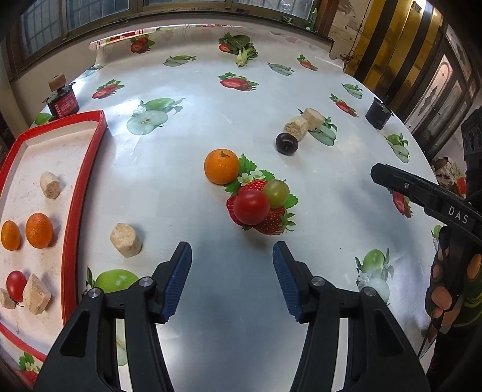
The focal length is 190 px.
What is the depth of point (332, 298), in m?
0.06
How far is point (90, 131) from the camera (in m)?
0.20
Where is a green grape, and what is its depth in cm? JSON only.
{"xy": [276, 193], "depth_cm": 16.7}
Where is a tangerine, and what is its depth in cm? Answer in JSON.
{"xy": [221, 166], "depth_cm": 16.6}
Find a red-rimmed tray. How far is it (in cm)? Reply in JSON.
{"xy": [81, 211], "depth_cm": 14.8}
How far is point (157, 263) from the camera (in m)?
0.14
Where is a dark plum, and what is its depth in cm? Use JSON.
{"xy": [287, 144], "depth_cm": 20.7}
